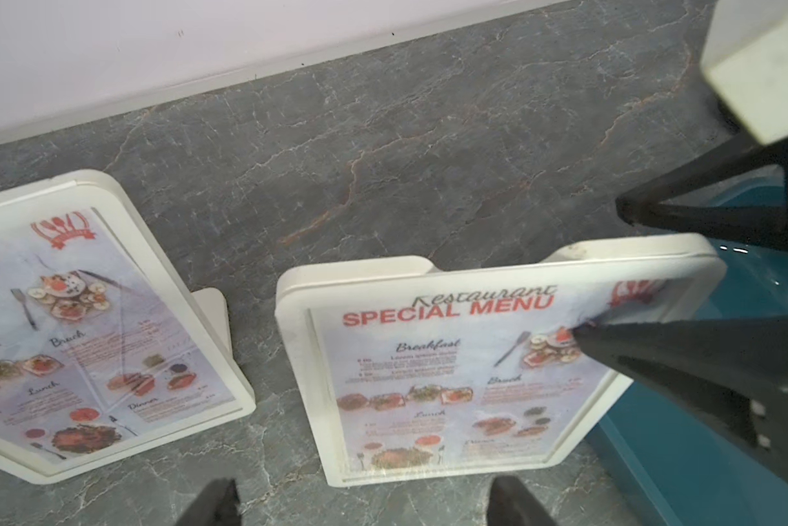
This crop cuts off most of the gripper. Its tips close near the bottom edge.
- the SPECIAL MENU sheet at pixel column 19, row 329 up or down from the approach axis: Down.
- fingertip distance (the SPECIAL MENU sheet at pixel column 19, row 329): 20.6 cm.
